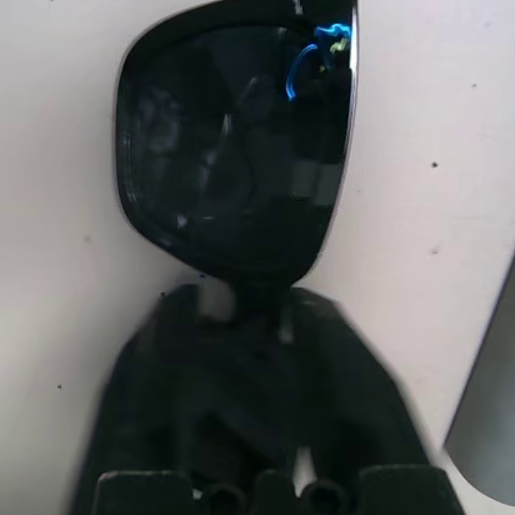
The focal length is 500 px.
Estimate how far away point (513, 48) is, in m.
0.123
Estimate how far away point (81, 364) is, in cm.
14.3
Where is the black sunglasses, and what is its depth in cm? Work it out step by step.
Position in the image: (234, 151)
Opposite edges: (115, 122), (347, 138)
Size in the image = √((347 − 115)² + (138 − 122)²) = 233 px
Real size ≈ 5.2 cm
Distance from the camera = focal length × real size ÷ size in the image = 500 × 5.2 ÷ 233 = 11.2 cm
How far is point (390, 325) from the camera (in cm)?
15.3
